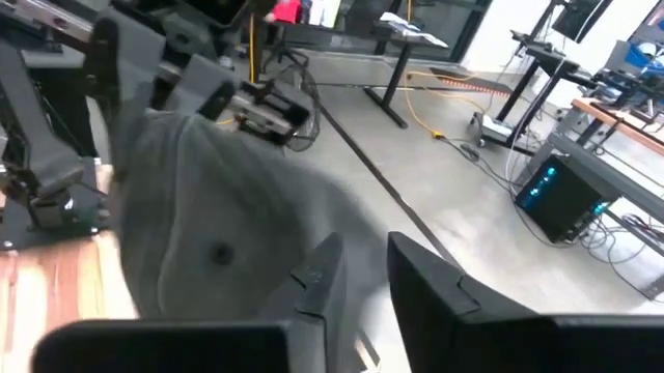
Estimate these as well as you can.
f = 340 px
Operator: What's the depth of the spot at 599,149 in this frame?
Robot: The distance between the lens and the spot at 599,149 is 267 cm.
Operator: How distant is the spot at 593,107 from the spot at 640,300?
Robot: The distance of the spot at 640,300 from the spot at 593,107 is about 131 cm.
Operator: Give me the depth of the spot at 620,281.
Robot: The range from the camera to the spot at 620,281 is 225 cm.
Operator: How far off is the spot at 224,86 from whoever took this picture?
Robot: The distance from the camera to the spot at 224,86 is 20 cm.
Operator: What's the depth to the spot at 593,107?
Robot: The distance between the camera and the spot at 593,107 comes out to 229 cm.
